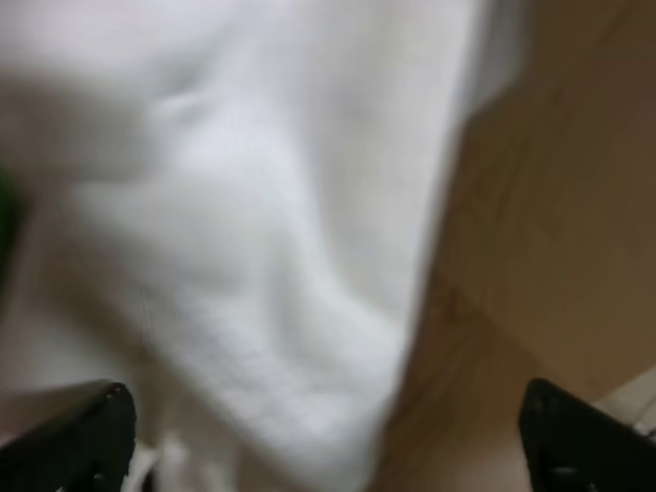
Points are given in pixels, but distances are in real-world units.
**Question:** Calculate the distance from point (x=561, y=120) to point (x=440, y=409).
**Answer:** distance from point (x=561, y=120) to point (x=440, y=409) is roughly 44.7 cm

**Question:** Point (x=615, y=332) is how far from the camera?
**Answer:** Point (x=615, y=332) has a depth from the camera of 70.6 cm.

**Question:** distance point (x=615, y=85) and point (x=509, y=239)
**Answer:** The Euclidean distance from point (x=615, y=85) to point (x=509, y=239) measures 26.5 cm.

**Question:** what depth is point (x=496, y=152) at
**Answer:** Measured from the camera, point (x=496, y=152) is 71.0 cm away.

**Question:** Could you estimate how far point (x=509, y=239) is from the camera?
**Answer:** Point (x=509, y=239) sits 74.2 cm from the camera.

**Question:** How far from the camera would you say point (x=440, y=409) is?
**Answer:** Looking through the camera, point (x=440, y=409) is about 59.6 cm away.

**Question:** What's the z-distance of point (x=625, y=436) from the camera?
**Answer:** The image puts point (x=625, y=436) at a depth of 6.7 cm.

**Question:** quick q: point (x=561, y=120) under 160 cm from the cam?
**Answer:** yes

